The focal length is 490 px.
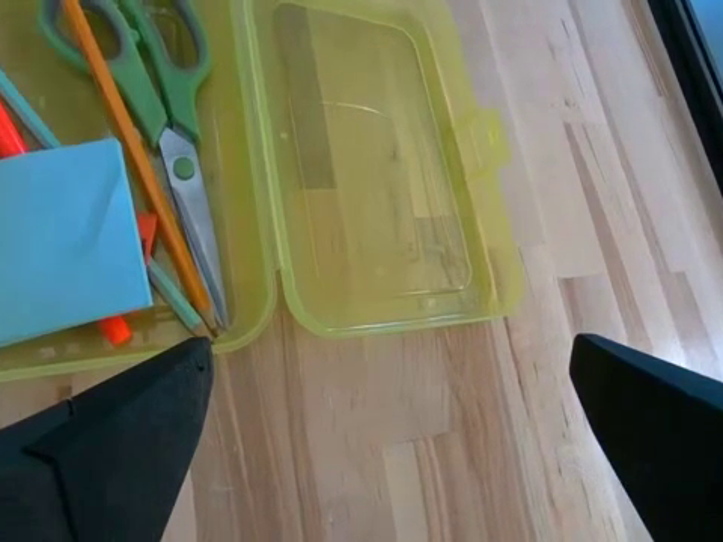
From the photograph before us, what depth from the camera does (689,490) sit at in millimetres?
75

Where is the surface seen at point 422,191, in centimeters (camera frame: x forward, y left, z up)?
(29.0, -3.6, 4.7)

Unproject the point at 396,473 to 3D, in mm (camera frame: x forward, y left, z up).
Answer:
(241, -17, -100)

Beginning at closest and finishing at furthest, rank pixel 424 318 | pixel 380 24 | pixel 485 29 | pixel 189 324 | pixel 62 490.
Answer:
pixel 62 490, pixel 189 324, pixel 424 318, pixel 380 24, pixel 485 29

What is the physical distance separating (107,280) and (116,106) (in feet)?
0.286

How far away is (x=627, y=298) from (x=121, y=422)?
13.03 inches

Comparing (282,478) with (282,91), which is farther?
(282,91)

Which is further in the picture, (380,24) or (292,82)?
(380,24)

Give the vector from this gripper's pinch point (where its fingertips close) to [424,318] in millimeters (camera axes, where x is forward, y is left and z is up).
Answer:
(157, -25, -7)

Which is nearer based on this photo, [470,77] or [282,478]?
[282,478]

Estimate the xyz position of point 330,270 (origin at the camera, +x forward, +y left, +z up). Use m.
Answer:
(0.255, 0.016, 0.000)

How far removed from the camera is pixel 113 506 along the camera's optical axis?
69 millimetres

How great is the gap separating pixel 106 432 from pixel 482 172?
0.282 meters

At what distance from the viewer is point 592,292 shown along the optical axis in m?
0.316

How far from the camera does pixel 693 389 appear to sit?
7.7 centimetres

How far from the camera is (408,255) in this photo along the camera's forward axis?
27.5 centimetres

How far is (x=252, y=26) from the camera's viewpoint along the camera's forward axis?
0.266 m

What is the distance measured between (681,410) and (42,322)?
0.681ft

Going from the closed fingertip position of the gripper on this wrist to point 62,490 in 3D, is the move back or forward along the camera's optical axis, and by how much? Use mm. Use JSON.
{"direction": "back", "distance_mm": 51}

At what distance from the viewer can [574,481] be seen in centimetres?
27.5

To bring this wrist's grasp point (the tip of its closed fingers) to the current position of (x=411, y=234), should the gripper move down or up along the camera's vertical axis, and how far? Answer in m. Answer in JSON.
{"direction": "up", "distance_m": 0.040}

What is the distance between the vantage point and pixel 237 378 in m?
0.225

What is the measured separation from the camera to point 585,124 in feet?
1.177

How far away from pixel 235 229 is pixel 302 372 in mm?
78

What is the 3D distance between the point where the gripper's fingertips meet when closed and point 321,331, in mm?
131

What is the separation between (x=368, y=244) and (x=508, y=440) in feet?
0.431

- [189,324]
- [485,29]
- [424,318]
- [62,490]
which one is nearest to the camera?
[62,490]
